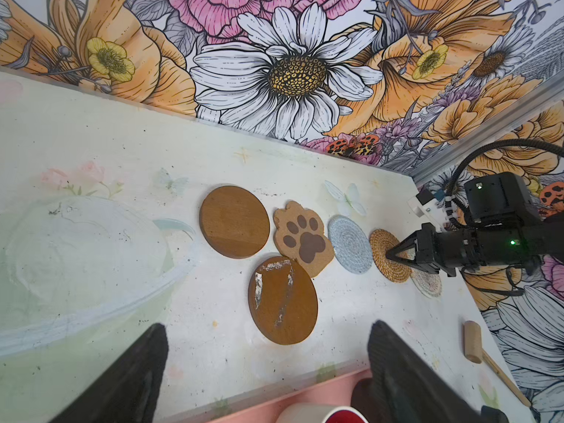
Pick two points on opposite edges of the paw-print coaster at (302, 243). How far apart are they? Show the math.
Physical size ≈ 12.5 cm
Opposite edges: (275, 210), (328, 263)
Size in the image = √((328 - 275)² + (263 - 210)²) = 75 px
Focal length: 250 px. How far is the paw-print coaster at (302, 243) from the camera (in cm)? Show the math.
Depth = focal length · physical size / size in the image = 250 · 12.5 / 75 = 41.7 cm
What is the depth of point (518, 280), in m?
0.60
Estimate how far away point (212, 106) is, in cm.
46.2
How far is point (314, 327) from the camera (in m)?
0.37
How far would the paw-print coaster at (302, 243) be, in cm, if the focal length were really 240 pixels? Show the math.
Depth = focal length · physical size / size in the image = 240 · 12.5 / 75 = 40.0 cm
